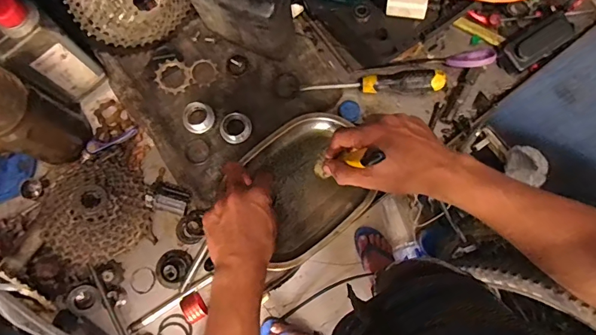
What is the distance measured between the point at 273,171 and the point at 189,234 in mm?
140

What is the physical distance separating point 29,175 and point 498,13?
0.70 m

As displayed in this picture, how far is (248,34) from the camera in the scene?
1.734ft

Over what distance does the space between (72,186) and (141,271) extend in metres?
0.14

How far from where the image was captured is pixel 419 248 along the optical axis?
130.7 cm

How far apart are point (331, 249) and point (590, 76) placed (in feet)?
2.89

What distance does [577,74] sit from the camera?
0.78 m

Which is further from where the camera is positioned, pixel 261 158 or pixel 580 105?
pixel 580 105

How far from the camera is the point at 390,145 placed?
43.5 cm

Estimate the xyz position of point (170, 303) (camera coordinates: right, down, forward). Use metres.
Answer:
(-0.166, 0.178, 0.542)

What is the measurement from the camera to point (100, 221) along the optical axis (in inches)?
20.01

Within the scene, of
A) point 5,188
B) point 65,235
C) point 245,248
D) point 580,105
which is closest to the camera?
point 245,248

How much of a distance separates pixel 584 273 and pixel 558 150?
2.195 feet

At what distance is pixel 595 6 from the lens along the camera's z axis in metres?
0.62

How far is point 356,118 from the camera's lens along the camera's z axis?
57.9cm

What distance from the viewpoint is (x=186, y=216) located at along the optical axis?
555 millimetres

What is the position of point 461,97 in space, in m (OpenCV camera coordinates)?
(0.225, -0.097, 0.572)

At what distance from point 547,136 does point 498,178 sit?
0.64m

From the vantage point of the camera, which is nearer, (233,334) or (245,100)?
(233,334)

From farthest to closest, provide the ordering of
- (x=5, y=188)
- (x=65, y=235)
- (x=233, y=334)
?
(x=5, y=188) → (x=65, y=235) → (x=233, y=334)

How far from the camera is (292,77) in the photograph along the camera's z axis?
1.938 ft

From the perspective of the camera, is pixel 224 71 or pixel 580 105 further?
pixel 580 105

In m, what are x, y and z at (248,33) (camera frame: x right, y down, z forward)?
(-0.062, -0.170, 0.525)
